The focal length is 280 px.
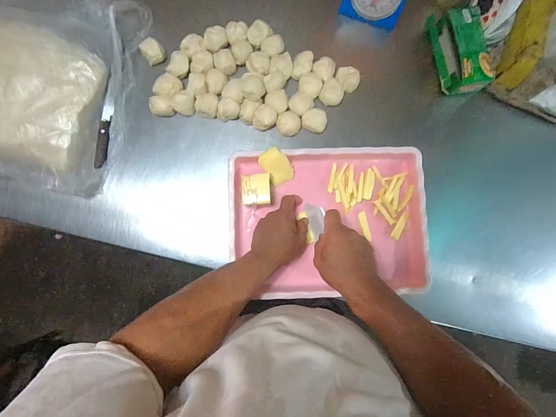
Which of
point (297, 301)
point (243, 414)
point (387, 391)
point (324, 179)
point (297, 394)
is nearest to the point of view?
point (243, 414)

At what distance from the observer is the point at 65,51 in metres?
0.52

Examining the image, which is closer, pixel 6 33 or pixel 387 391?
pixel 387 391

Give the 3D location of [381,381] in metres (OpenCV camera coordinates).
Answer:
(0.108, 0.181, 0.290)

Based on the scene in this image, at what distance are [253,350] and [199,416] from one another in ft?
0.29

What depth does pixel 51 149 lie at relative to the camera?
1.579ft

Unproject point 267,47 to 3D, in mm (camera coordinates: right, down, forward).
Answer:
(-22, -319, 549)

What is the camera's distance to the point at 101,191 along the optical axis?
53.6 cm

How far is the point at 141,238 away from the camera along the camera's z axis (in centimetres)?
54.1

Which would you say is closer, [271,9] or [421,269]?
[421,269]

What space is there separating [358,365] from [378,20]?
0.63m

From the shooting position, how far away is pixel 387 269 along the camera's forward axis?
0.55 metres

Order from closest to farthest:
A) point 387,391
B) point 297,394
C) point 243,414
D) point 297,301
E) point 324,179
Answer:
point 243,414
point 297,394
point 387,391
point 297,301
point 324,179

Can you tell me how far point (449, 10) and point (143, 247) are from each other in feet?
2.50

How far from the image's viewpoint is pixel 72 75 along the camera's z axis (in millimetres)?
510

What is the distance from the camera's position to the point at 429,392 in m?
0.32

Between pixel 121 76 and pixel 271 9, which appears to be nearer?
pixel 121 76

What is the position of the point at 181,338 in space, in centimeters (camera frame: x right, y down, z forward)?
(-10.5, 14.2, 30.3)

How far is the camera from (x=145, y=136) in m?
0.55

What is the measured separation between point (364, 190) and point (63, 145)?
22.06 inches

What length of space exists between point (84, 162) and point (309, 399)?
54.3 cm

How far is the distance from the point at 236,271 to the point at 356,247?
0.588 ft

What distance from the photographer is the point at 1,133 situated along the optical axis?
49.6 centimetres
